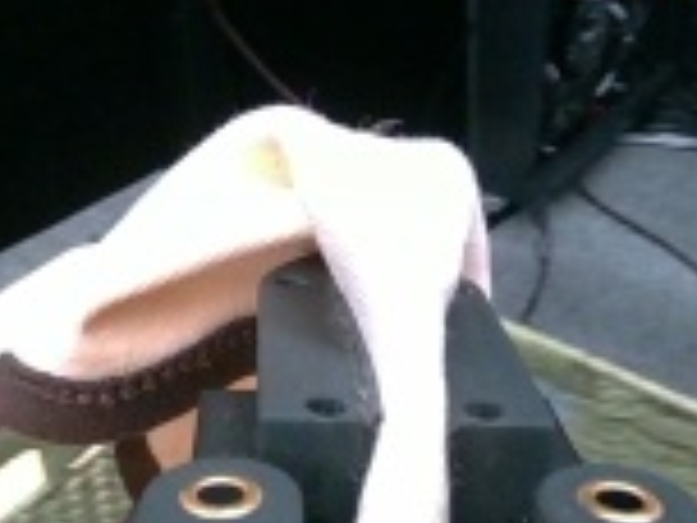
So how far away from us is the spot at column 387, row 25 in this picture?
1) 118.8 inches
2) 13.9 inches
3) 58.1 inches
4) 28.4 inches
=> 3
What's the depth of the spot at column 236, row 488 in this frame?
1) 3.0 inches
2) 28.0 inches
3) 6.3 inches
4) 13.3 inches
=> 1
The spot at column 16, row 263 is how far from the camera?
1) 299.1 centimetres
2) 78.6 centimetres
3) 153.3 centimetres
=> 3
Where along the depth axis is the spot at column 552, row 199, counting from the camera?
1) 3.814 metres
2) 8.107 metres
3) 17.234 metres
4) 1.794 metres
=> 4
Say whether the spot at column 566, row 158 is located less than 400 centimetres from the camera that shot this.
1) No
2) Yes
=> 2
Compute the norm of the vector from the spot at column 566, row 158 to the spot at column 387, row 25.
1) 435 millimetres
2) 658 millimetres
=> 1
